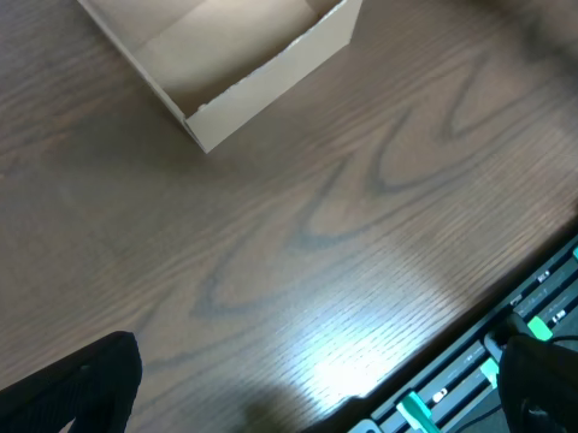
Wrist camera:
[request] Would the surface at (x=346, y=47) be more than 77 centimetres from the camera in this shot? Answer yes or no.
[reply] no
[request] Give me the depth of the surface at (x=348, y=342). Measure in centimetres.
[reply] 37.8 centimetres
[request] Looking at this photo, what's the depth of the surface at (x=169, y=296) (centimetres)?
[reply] 38.1 centimetres
